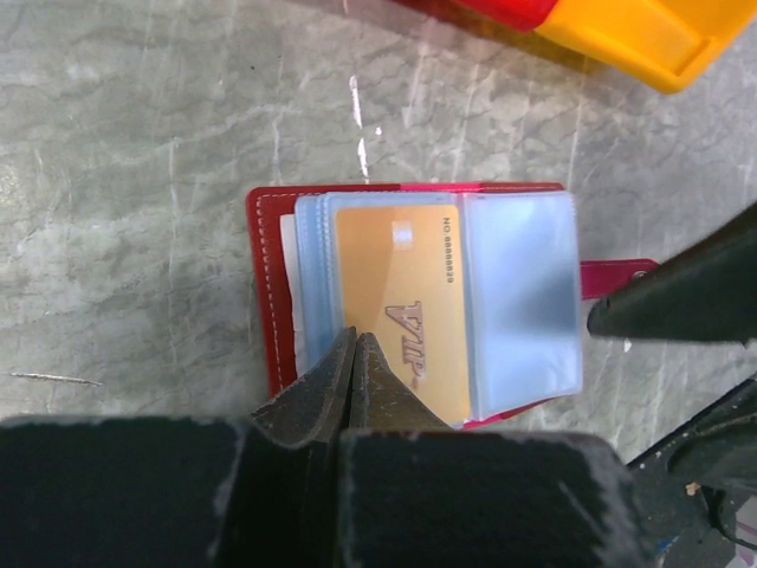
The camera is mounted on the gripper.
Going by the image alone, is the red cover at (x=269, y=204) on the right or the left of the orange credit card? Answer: left
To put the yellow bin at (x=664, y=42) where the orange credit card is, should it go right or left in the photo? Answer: left
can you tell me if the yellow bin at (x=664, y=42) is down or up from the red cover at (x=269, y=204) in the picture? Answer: up
